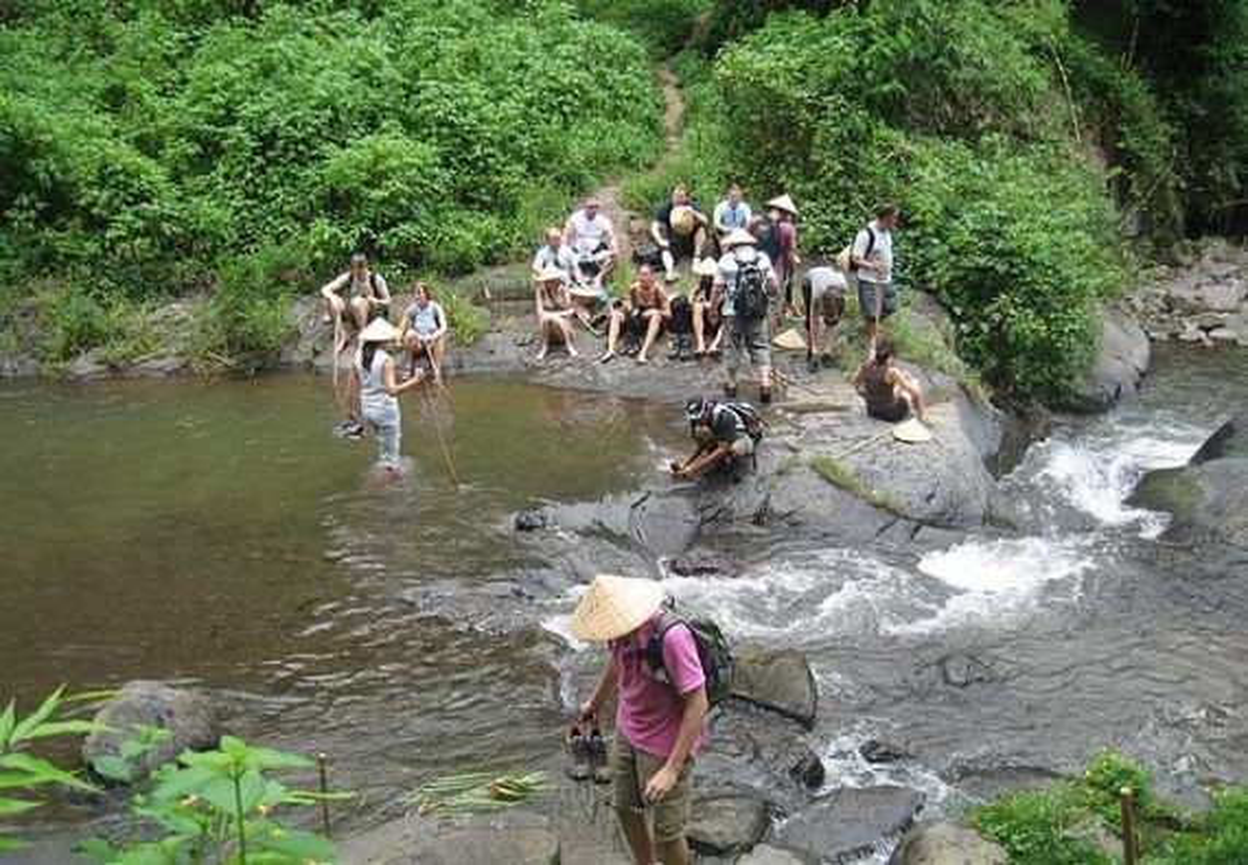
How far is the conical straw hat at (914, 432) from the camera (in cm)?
1222.7
